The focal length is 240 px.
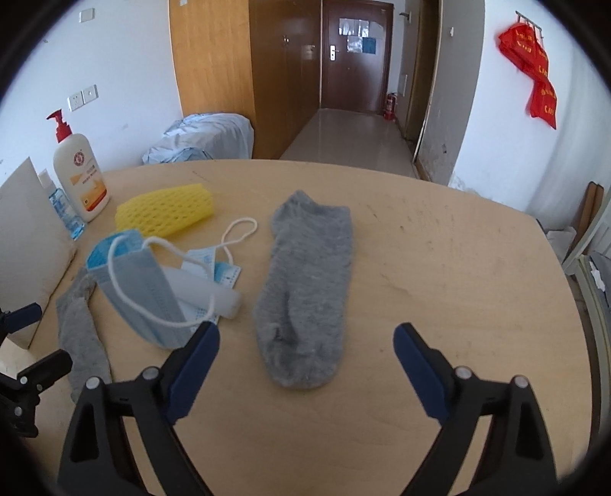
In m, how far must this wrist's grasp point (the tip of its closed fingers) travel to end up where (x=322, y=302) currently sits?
0.032

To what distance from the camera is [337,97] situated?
9.822 feet

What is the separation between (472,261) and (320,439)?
21.2 cm

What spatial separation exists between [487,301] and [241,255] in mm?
231

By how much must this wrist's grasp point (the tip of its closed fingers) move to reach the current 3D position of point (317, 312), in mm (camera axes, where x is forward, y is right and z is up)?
(24, 7, 2)

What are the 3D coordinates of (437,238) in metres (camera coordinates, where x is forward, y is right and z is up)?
(0.217, 0.137, 0.022)

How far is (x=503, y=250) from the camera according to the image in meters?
0.206

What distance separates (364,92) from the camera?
283.6cm

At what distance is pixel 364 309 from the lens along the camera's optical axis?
167mm

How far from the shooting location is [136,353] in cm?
13.7

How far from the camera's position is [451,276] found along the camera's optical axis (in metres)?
0.186

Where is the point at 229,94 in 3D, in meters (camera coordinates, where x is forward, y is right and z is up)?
(1.160, -0.489, 1.055)

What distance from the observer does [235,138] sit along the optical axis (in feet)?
3.872

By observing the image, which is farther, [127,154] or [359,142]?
[359,142]

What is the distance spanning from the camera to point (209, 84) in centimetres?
110.3

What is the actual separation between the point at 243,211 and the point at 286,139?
2018 millimetres

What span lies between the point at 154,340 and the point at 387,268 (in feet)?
0.623

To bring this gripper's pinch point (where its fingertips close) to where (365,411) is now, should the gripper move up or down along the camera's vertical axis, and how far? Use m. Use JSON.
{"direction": "down", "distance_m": 0.057}

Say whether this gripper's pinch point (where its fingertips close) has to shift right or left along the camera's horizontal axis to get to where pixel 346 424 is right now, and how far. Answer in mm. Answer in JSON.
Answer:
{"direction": "right", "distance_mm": 23}

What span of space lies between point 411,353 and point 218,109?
168.4 cm

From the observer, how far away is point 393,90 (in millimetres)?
2685

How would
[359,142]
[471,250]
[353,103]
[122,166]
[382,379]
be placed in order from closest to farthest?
1. [382,379]
2. [471,250]
3. [122,166]
4. [359,142]
5. [353,103]

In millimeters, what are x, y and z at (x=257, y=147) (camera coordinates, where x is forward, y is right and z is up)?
(1431, -327, 756)

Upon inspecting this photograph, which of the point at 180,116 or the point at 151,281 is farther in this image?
the point at 180,116

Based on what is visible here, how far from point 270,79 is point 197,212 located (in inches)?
64.66

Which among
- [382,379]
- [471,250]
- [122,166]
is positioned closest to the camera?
[382,379]

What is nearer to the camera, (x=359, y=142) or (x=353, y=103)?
(x=359, y=142)
